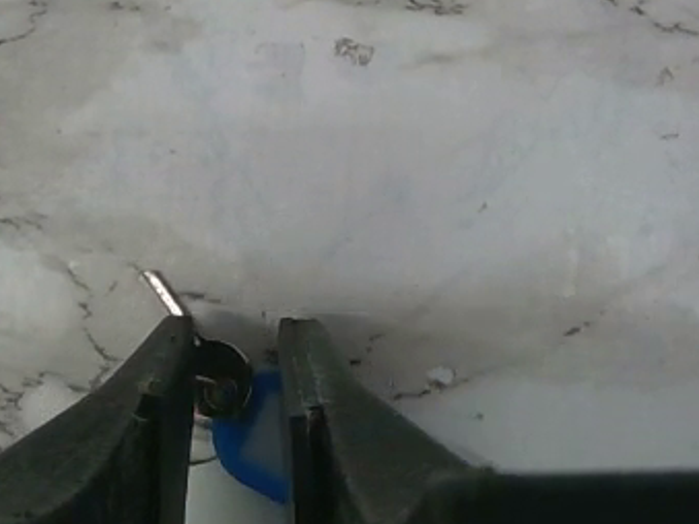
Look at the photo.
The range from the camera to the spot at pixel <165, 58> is 6.2 inches.
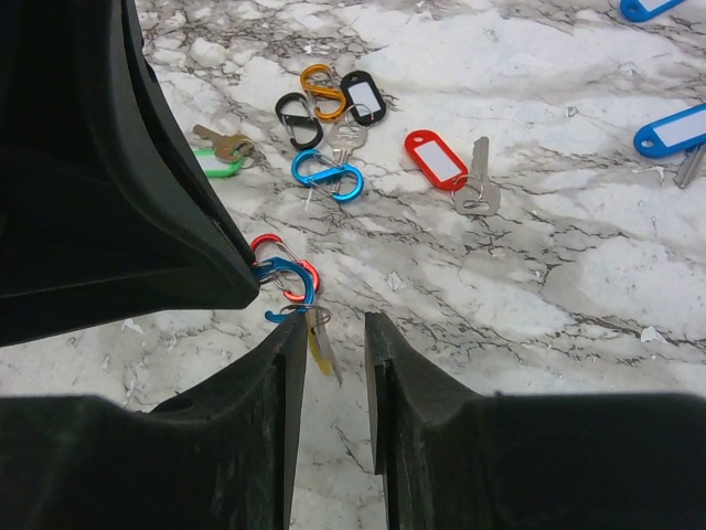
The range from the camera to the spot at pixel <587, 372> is 7.8 inches.
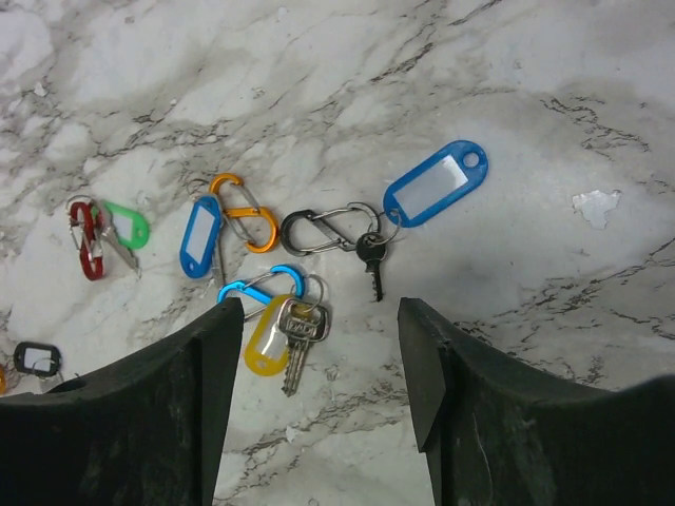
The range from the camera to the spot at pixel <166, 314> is 9.7 inches.
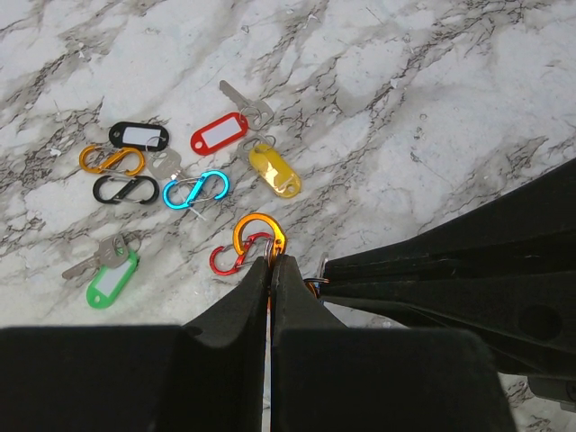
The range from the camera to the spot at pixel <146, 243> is 10.5 inches.
